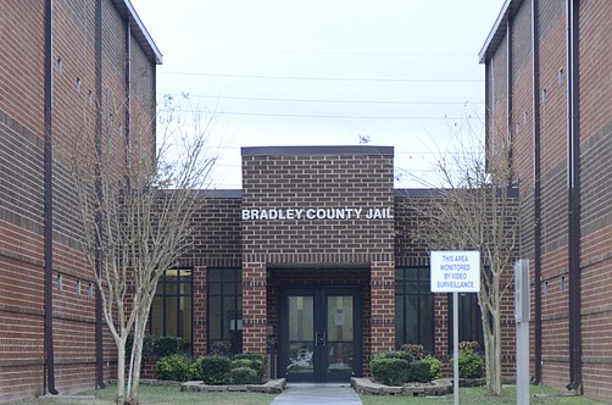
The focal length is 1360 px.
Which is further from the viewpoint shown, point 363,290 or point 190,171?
point 363,290

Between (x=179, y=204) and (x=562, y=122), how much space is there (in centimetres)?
887

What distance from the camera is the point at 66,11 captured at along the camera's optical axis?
27869mm

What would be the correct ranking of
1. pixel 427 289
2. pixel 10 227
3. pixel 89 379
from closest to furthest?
pixel 10 227 < pixel 89 379 < pixel 427 289

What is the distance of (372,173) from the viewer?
33662 millimetres

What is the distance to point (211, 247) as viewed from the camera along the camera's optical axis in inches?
1389

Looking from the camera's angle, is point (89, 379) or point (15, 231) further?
point (89, 379)

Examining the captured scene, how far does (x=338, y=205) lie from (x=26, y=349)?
11.4m

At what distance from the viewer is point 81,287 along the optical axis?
29.7 metres

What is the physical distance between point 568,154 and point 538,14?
18.3 ft

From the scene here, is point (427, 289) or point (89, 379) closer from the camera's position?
point (89, 379)

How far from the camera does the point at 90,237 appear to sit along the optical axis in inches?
941

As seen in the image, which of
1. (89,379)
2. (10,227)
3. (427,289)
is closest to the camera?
(10,227)

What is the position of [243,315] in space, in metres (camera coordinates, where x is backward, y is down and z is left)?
(-33.60, 2.78, 1.55)

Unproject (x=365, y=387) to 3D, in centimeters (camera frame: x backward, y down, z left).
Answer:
(-2929, 397, -127)

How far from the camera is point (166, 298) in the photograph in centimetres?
3570

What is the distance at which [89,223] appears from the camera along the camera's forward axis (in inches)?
933

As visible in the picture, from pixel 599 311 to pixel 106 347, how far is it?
13.2 metres

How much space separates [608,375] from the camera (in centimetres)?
2343

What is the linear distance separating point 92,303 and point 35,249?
19.8 feet

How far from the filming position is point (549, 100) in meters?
30.5

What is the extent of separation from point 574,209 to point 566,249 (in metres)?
1.54

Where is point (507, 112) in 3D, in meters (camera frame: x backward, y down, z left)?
(-36.31, -2.39, -5.39)
